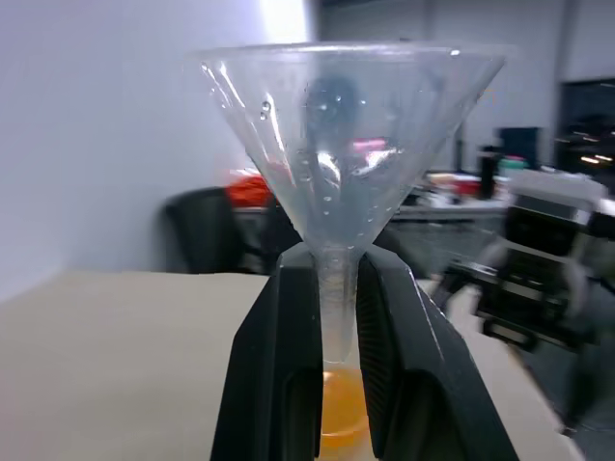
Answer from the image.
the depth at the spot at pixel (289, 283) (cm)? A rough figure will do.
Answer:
about 8 cm
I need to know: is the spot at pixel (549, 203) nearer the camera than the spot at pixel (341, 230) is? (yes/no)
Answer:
no
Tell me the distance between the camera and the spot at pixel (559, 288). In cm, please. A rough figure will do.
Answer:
about 23 cm
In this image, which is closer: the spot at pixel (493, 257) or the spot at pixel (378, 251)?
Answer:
the spot at pixel (378, 251)
